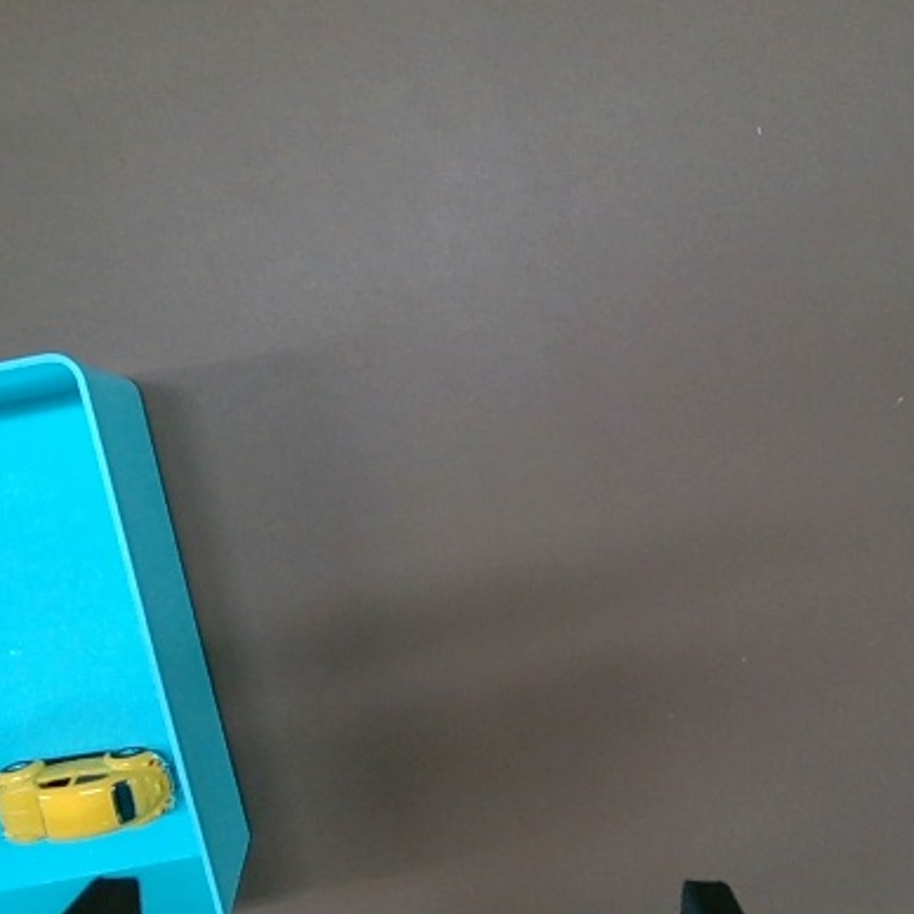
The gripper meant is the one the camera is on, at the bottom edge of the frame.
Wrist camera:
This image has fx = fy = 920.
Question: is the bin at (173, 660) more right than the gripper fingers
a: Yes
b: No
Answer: b: No

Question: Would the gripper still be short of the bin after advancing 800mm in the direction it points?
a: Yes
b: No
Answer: b: No

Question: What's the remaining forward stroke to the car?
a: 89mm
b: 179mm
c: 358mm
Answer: c: 358mm

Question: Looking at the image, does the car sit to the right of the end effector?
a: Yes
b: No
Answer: b: No

